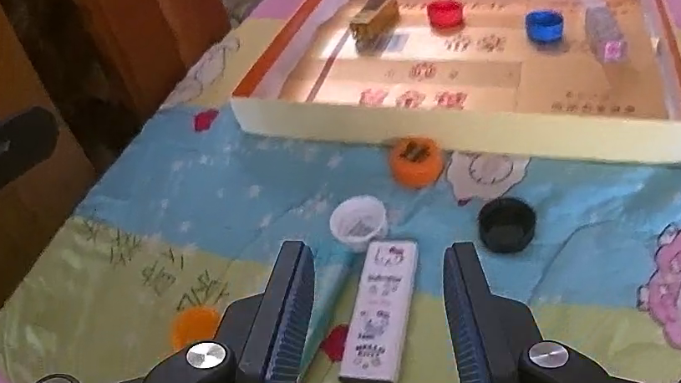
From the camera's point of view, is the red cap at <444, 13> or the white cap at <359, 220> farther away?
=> the red cap
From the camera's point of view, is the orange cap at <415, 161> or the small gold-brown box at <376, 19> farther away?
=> the small gold-brown box
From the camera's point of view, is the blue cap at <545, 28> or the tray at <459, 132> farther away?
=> the blue cap
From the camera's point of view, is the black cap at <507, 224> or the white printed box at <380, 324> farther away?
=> the black cap
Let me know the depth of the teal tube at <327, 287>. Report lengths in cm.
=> 24.6 cm
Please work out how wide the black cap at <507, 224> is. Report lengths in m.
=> 0.030 m
